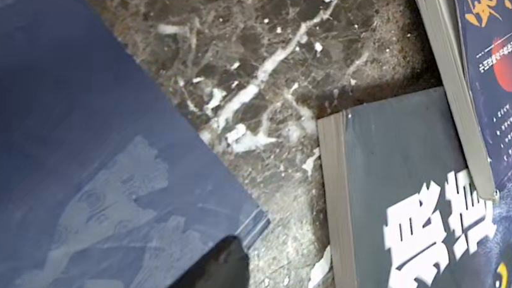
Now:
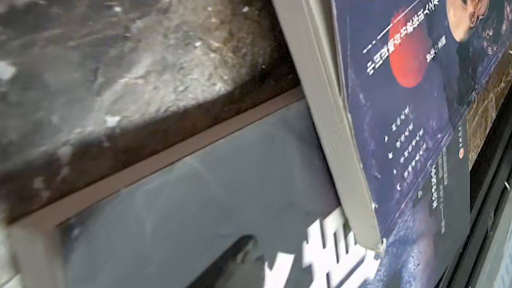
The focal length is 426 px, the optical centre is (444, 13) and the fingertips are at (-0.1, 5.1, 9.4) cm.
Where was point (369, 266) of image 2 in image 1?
[488, 226]
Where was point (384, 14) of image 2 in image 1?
[488, 37]
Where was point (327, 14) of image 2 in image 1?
[455, 28]
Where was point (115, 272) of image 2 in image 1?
[362, 149]
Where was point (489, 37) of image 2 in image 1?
out of view
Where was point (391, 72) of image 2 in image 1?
[495, 76]
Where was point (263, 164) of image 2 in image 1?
[422, 122]
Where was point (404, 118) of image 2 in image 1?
[506, 111]
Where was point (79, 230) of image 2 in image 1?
[351, 120]
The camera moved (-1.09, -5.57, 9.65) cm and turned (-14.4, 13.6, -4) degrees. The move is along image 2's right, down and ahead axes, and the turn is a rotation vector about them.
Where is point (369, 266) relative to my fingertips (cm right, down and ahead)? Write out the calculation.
Same point in image 1: (488, 226)
Lens distortion: small
With the camera's turn undone = (488, 226) rotated by (14.4, -13.6, 4) degrees = (376, 104)
Shift in y = 104 - 266 = -162 px
Pixels from centre = 104 - 13 = 91 px
Depth = (focal length · move down - pixels from centre · move ahead) / shift = (426 · (-5.57) - 91 · 9.65) / (-162) = (-2372.82 - 878.15) / (-162) = -3250.97 / (-162) = 20.1 cm
Right of the camera ≈ -3.6 cm
Down from the camera ≈ 11.2 cm
From the fingertips = (right, down, depth) - fingertips = (-3.6, 11.2, 20.1) - (-0.1, 5.1, 9.4) = (-3.5, 6.1, 10.7) cm
Between the fingers? no
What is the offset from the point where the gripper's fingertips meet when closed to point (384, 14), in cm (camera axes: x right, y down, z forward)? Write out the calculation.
Same point in image 1: (488, 37)
Lens distortion: small
With the camera's turn undone = (488, 37) rotated by (14.4, -13.6, 4) degrees = (388, -72)
Shift in y = -72 - 14 = -86 px
Pixels from centre = -72 - 13 = -85 px
Depth = (focal length · move down - pixels from centre · move ahead) / shift = (426 · (-5.57) - (-85) · 9.65) / (-86) = (-2372.82 - (-820.25)) / (-86) = -1552.57 / (-86) = 18.1 cm
Right of the camera = (x - centre x) · depth / focal length = (384 - 444) · 18.1 / 426 = -2.5 cm
Down from the camera = (y - centre y) · depth / focal length = (14 - 13) · 18.1 / 426 = 0.0 cm
From the fingertips = (right, down, depth) - fingertips = (-2.5, 0.0, 18.1) - (-0.1, 5.1, 9.4) = (-2.4, -5.1, 8.7) cm
Between the fingers? no
